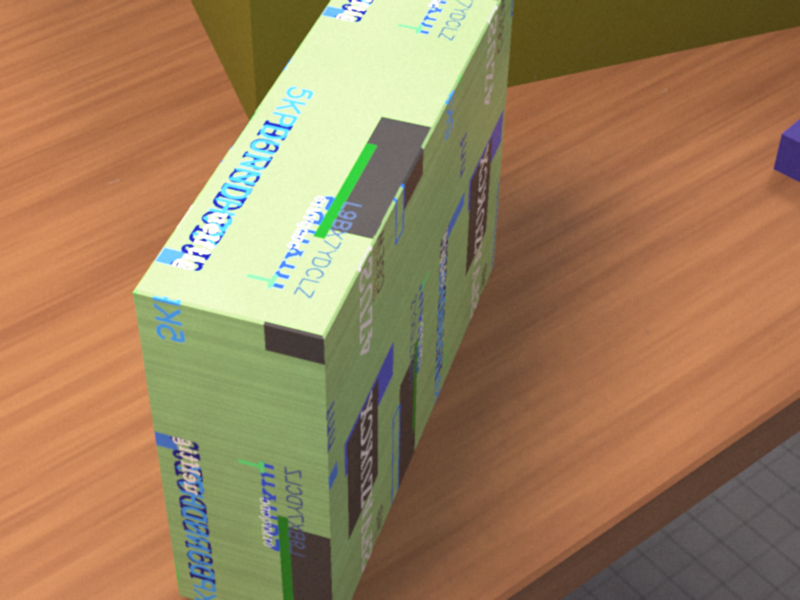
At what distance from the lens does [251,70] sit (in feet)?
2.259

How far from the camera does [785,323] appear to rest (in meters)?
0.623

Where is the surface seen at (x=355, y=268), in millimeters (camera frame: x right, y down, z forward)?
(-13, -9, 425)

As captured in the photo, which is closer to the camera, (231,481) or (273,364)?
(273,364)

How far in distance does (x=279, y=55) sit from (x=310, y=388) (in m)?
0.297

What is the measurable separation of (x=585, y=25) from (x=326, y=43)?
260 millimetres

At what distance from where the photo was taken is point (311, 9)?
26.45 inches

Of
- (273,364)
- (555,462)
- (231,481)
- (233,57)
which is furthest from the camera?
(233,57)

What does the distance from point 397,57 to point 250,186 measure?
0.273 ft

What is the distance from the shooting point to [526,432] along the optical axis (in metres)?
0.577

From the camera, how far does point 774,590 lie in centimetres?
160.7

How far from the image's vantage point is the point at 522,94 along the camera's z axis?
74.0cm

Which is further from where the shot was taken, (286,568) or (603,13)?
(603,13)

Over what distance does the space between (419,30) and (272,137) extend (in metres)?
0.078

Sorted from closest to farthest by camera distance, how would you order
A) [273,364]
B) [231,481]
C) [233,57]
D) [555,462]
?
[273,364] < [231,481] < [555,462] < [233,57]

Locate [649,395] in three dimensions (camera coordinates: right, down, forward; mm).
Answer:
(100, 38, 592)

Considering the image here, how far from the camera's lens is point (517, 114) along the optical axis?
2.388 feet

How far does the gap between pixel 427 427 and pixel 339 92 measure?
152 millimetres

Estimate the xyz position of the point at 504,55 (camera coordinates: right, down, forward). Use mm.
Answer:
(40, -93, 560)

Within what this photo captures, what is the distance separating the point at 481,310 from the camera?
627 mm

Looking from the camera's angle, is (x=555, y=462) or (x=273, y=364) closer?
(x=273, y=364)

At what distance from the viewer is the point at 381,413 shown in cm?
49.7

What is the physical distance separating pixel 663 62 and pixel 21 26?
1.104 feet
